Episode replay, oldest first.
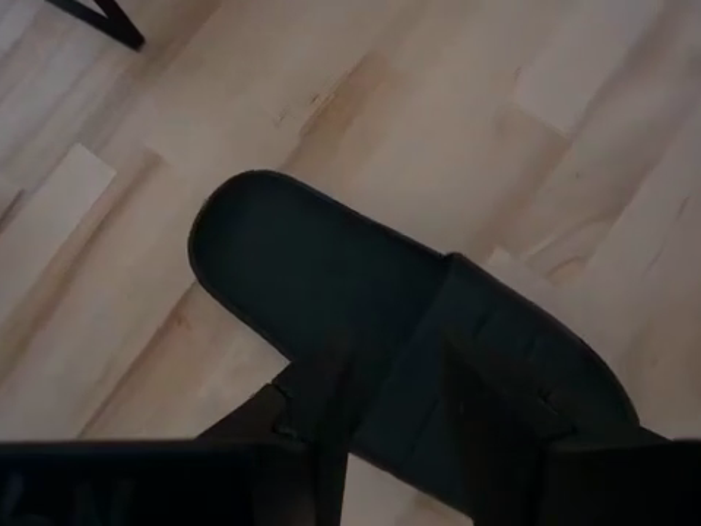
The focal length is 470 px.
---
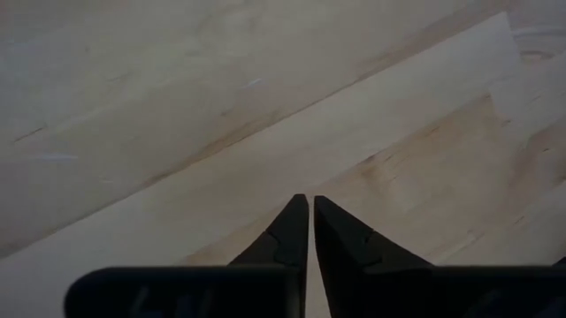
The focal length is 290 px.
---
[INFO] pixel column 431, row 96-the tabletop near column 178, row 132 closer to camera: the tabletop near column 178, row 132
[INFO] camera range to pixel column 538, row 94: 21.4 centimetres
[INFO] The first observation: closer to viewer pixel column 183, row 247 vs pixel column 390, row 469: pixel column 390, row 469
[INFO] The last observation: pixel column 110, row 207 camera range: 15.8 centimetres
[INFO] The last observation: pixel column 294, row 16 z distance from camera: 17.2 centimetres
